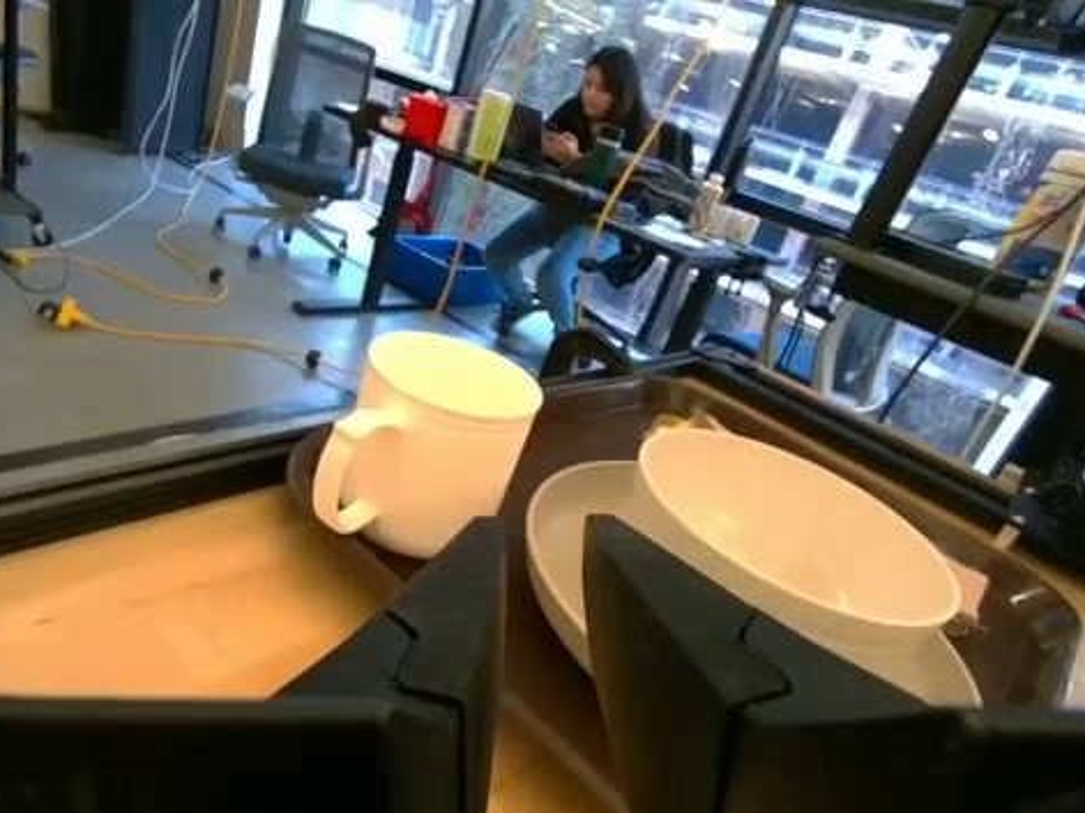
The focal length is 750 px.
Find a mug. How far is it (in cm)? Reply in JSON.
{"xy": [438, 438], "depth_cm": 32.5}
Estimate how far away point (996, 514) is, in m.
0.624
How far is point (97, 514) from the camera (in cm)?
32.2
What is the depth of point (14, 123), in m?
2.993
